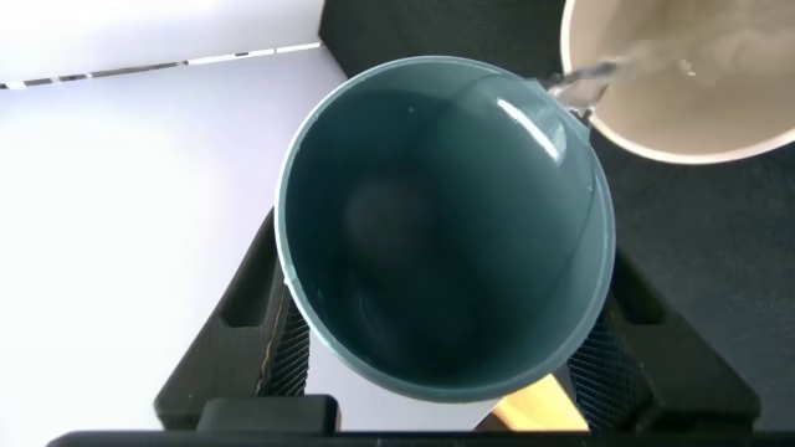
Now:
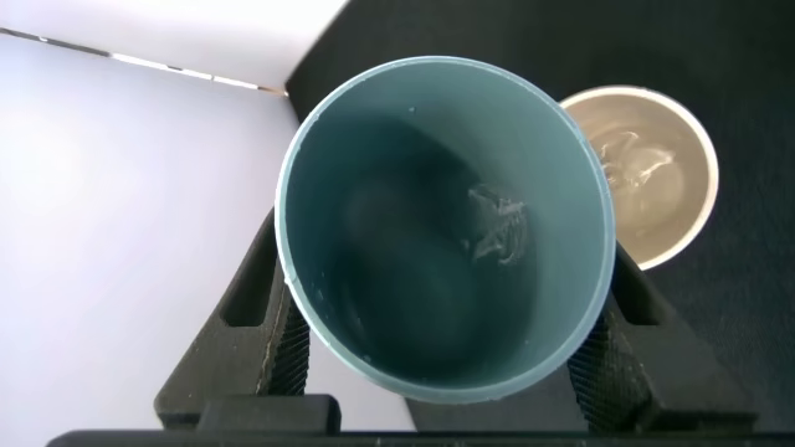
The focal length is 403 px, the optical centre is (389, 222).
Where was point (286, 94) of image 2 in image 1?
[321, 45]
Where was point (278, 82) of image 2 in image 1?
[310, 34]
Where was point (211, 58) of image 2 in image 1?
[236, 36]
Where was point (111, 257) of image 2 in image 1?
[202, 258]
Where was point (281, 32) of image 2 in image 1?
out of view
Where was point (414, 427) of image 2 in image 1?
hidden
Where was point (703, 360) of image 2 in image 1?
on the gripper
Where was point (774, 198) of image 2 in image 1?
out of view
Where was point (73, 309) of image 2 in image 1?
[185, 311]
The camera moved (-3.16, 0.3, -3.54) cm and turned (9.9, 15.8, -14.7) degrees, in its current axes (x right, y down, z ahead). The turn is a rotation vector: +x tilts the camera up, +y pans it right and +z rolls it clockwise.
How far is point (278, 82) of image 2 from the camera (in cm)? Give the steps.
Match in image 1: (310, 34)
Lens distortion: small
Corrected for the turn = (310, 34) rotated by (-9.9, -15.8, 14.7) degrees = (240, 74)
Parallax in x = 240 - 278 = -38 px
Pixels from centre = 240 - 389 = -149 px
Depth = (focal length × move right - pixels from centre × move ahead) / parallax = (403 × (-3.16) - (-149) × (-3.54)) / (-38) = (-1273.48 - 527.46) / (-38) = -1800.94 / (-38) = 47.4 cm
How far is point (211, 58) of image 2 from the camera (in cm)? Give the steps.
Match in image 1: (236, 36)
Lens distortion: small
Corrected for the turn = (236, 36) rotated by (-9.9, -15.8, 14.7) degrees = (160, 48)
Parallax in x = 160 - 211 = -51 px
Pixels from centre = 160 - 389 = -229 px
Depth = (focal length × move right - pixels from centre × move ahead) / parallax = (403 × (-3.16) - (-229) × (-3.54)) / (-51) = (-1273.48 - 810.66) / (-51) = -2084.14 / (-51) = 40.9 cm
